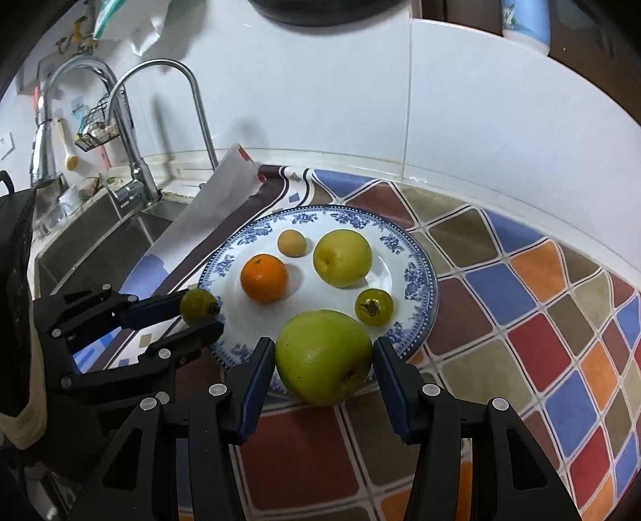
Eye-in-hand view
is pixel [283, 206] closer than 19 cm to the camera No.
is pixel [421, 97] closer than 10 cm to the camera No.
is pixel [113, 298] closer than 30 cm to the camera Yes.
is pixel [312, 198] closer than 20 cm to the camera No.
